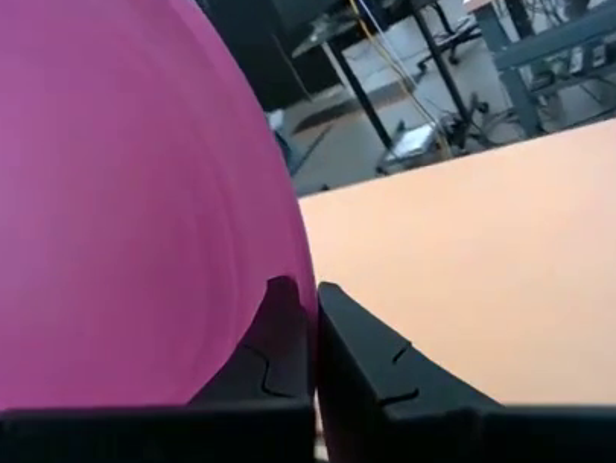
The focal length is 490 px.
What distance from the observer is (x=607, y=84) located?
2360mm

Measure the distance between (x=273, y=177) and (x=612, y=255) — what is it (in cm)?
75.8

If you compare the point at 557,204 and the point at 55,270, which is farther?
the point at 557,204

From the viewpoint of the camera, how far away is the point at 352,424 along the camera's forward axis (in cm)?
7.6

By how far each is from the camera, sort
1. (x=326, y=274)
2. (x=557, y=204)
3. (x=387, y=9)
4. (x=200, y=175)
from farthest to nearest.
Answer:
(x=387, y=9)
(x=326, y=274)
(x=557, y=204)
(x=200, y=175)

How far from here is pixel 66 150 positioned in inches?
5.07

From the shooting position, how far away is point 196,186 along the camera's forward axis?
12.0cm

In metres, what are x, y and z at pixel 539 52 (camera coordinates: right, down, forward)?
(0.997, -0.777, 2.196)

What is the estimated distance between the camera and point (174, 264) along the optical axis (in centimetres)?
13.0

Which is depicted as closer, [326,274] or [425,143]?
[326,274]

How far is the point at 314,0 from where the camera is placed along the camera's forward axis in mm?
2667

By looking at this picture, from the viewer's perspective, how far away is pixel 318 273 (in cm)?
112.3

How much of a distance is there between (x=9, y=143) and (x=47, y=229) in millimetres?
26

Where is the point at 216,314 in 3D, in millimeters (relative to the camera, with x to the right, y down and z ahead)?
(-24, 22, 129)

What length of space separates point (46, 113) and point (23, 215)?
1.33 inches

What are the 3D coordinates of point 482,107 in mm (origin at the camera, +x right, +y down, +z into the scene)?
(1040, -745, 3023)

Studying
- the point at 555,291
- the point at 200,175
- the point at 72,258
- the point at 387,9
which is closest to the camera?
the point at 200,175

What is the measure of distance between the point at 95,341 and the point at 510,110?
310.1cm

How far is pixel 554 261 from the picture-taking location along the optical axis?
2.540 feet

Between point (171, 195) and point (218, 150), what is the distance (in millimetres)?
21

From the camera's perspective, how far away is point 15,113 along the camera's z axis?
0.421 feet

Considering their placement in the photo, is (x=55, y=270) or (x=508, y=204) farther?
(x=508, y=204)
